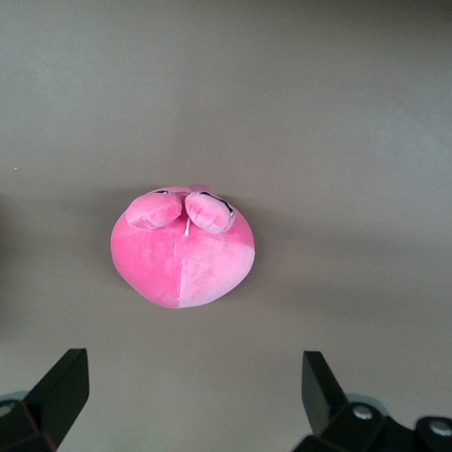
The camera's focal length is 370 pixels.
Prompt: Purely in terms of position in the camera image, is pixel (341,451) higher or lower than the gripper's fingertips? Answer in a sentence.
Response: Pixel (341,451) is lower in the camera image.

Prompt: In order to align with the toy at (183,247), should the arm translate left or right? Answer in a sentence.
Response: It's left for the toy at (183,247).

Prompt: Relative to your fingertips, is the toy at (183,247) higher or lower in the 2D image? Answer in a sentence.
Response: The toy at (183,247) is higher in the 2D image.

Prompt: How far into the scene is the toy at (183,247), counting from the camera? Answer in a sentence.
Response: It's about 0.41 m away.

